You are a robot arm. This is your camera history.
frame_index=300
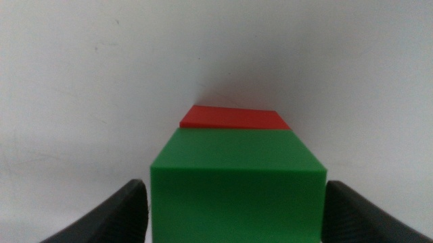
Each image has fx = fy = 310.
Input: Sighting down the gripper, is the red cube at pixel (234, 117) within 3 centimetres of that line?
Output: yes
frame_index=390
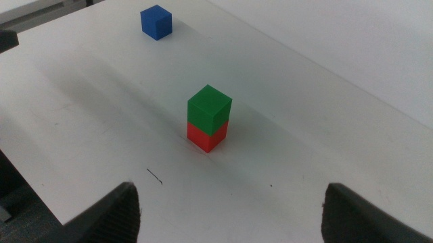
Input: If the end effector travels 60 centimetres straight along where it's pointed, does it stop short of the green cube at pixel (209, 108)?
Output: no
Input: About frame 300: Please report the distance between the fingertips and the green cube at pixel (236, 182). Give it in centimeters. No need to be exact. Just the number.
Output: 2
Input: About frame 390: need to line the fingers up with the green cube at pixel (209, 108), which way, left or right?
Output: left
